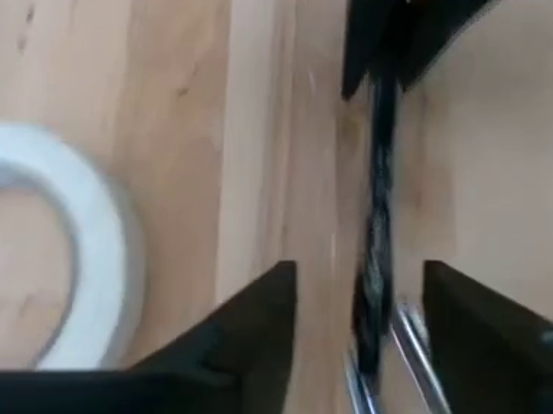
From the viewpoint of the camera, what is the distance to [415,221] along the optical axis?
0.171m

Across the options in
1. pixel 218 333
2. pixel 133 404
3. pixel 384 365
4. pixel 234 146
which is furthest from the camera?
pixel 234 146

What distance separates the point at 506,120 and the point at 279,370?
0.463 ft

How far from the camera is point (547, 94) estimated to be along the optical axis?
0.172m

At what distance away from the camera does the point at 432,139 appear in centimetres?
17.5

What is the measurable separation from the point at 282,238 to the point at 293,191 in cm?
1.9

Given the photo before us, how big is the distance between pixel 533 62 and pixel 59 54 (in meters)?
0.197

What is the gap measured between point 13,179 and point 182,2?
10.0 centimetres

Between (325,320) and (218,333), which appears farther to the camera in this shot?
(325,320)

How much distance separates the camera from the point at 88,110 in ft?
0.652

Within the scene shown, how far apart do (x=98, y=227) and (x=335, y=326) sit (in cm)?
9.1

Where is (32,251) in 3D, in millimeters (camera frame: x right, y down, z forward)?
(-94, 17, 190)

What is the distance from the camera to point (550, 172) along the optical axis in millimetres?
166

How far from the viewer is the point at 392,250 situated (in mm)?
170

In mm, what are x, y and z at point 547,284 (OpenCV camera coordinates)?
(97, 28, 160)

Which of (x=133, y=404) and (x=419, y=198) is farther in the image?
(x=419, y=198)

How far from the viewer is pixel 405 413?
0.159 m

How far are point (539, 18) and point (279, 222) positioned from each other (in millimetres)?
134

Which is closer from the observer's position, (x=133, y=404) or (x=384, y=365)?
(x=133, y=404)

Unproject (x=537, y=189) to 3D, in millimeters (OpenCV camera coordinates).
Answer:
(98, -6, 166)

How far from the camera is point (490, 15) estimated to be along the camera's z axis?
0.181 metres

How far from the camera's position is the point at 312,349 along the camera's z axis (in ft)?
0.551

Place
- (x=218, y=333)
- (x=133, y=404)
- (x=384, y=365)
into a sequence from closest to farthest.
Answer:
(x=133, y=404)
(x=218, y=333)
(x=384, y=365)
